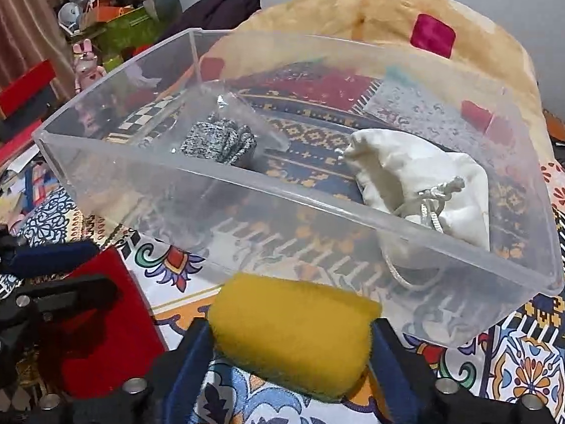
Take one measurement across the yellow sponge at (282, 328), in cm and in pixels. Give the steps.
Real span ≈ 6.3 cm
Opposite edges: (211, 306), (368, 356)
Span in pixels = √((368 - 211)² + (356 - 306)²) = 165 px
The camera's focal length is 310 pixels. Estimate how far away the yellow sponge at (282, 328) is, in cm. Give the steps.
Distance from the camera = focal length × real span / span in pixels = 310 × 6.3 / 165 = 11.8 cm
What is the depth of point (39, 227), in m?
0.19
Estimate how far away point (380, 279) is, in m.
0.10
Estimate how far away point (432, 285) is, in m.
0.10
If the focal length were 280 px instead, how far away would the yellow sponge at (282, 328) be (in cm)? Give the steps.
Distance from the camera = focal length × real span / span in pixels = 280 × 6.3 / 165 = 10.7 cm
